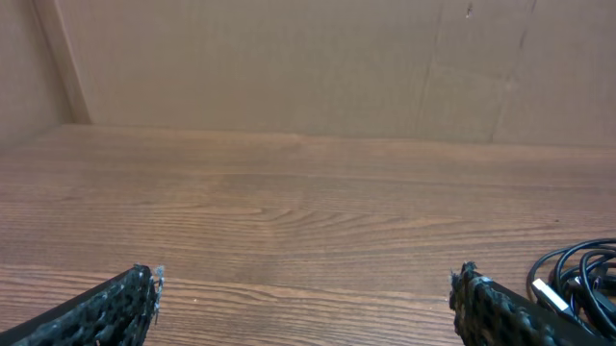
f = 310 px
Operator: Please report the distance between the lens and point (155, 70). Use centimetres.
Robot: 59
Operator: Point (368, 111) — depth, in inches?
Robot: 23
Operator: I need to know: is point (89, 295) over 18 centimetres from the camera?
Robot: No.
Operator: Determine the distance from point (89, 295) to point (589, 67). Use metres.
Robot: 0.73
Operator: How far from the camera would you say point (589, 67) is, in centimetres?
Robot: 53
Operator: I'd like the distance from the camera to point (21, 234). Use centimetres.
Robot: 36
